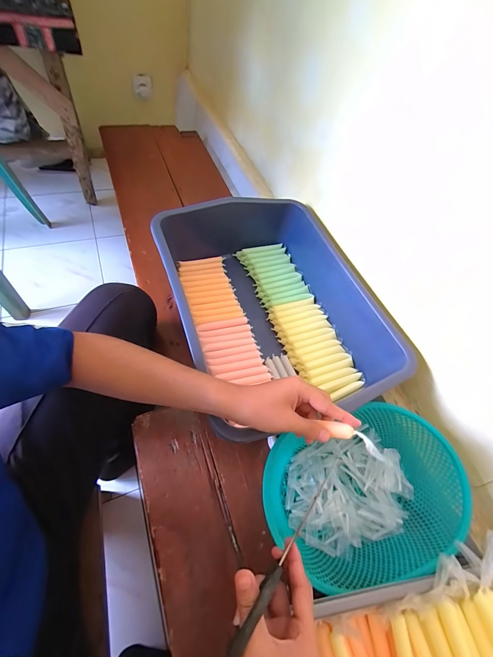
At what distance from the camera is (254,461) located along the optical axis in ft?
1.689

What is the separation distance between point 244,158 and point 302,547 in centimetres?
100.6

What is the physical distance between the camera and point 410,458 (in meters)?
0.516

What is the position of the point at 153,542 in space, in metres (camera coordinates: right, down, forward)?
(-0.139, 0.321, 0.434)

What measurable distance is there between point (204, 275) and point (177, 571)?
547mm

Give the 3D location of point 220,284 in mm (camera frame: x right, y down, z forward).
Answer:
(-61, -102, 674)

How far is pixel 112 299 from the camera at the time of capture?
47.4 centimetres

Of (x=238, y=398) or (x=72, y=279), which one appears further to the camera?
(x=72, y=279)

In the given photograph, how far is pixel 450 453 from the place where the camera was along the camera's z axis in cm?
45.8

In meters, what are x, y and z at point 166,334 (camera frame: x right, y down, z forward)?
(-0.174, 0.013, 0.632)

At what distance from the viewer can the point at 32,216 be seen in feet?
3.739

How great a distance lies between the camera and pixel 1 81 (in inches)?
35.03

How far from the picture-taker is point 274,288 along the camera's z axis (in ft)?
2.272

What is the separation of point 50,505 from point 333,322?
61.5 centimetres

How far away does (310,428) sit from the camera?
330mm

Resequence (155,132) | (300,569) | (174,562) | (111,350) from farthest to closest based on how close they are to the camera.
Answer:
(155,132) → (174,562) → (111,350) → (300,569)

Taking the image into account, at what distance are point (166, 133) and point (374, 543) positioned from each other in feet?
4.218

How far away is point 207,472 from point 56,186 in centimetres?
139.8

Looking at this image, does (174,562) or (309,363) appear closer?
(174,562)

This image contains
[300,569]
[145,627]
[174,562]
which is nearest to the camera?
[300,569]

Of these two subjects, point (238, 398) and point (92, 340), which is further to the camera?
point (92, 340)

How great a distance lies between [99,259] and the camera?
1.082 metres

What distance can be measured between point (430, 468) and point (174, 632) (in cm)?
45.2
